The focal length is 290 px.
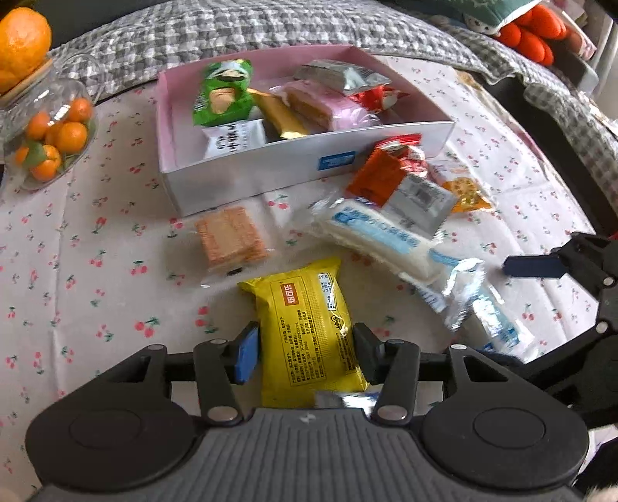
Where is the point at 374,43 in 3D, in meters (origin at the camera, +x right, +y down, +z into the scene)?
(0.108, -0.346, 0.347)

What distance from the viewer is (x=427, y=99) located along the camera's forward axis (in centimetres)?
23.7

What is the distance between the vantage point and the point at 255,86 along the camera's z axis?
295 mm

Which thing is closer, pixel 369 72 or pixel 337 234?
pixel 337 234

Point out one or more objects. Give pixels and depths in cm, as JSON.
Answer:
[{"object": "yellow packet", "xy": [309, 328], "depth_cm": 13.9}, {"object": "box", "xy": [309, 162], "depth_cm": 20.3}]

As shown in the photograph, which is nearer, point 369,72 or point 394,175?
point 394,175

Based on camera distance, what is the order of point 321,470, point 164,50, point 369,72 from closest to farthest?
point 321,470
point 369,72
point 164,50

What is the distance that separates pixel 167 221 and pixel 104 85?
0.872ft

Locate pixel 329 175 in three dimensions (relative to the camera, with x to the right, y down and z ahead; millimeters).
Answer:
(18, -69, 223)

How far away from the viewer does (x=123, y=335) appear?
157mm

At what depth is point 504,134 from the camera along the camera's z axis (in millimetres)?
312

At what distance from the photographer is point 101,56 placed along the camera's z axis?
243 millimetres

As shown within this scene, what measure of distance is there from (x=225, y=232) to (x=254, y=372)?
0.285ft

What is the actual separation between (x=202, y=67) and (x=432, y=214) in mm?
289

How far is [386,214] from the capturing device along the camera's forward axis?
0.191 meters

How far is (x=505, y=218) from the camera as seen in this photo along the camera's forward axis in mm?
227

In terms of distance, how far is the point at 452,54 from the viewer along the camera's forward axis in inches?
15.12

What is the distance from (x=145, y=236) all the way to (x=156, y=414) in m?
0.173
